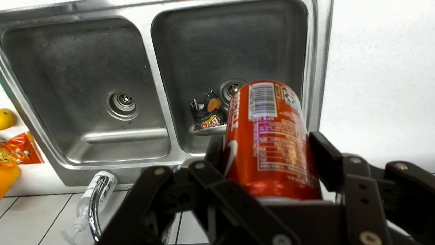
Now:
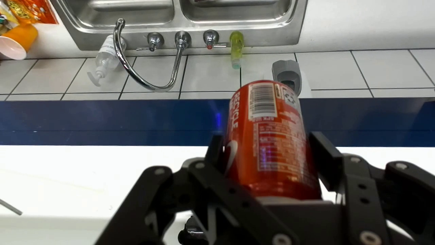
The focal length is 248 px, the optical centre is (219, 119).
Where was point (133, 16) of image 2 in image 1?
[127, 148]
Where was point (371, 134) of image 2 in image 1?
out of view
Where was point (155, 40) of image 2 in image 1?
hidden
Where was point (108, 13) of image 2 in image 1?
[102, 145]
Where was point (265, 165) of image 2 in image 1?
moved
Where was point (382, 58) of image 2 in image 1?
hidden
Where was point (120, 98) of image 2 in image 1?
out of view
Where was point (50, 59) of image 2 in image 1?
[31, 197]
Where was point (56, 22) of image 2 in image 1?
[41, 161]
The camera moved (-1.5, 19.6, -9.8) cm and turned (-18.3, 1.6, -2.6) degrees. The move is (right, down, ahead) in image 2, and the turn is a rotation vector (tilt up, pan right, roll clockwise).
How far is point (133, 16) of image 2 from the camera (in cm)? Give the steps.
In image 1: (127, 148)
Lens distortion: small
Without the rotation = (127, 148) rotated by (18.3, -1.6, 2.6) degrees = (118, 63)
Disparity in y = 63 - 16 = 47 px
Pixels from centre = 63 - 119 = -56 px
Depth = (focal length × move down - pixels from centre × move ahead) / disparity = (248 × 19.6 - (-56) × (-9.8)) / 47 = (4860.8 - 548.8) / 47 = 4312 / 47 = 91.7 cm
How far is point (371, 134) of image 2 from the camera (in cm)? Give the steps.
In image 1: out of view, so can't triangulate
Depth ≈ 27.4 cm
